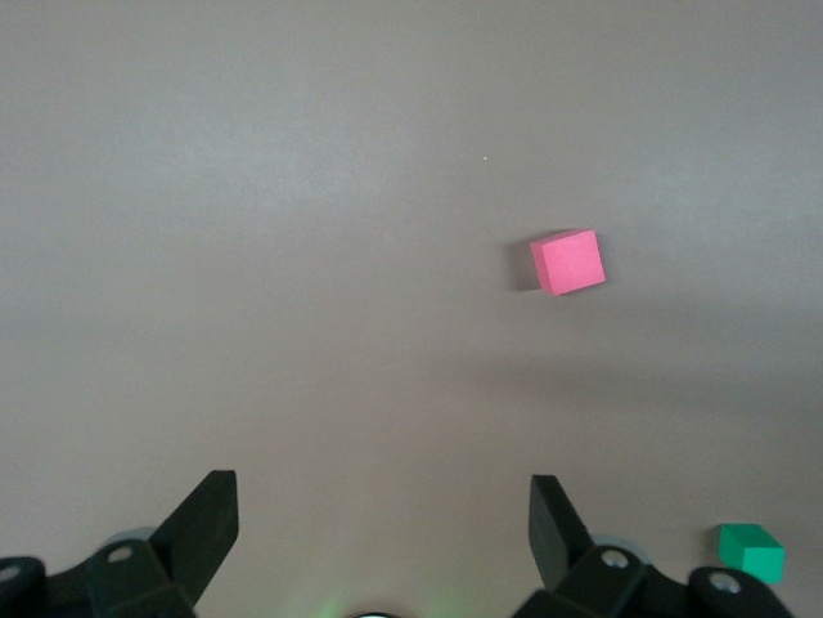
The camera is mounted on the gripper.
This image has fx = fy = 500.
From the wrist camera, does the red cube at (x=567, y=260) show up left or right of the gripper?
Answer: right
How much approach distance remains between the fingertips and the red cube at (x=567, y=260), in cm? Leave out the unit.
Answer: 39.7
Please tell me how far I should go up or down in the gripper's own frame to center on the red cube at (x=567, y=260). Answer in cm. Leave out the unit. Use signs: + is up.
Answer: 8.7
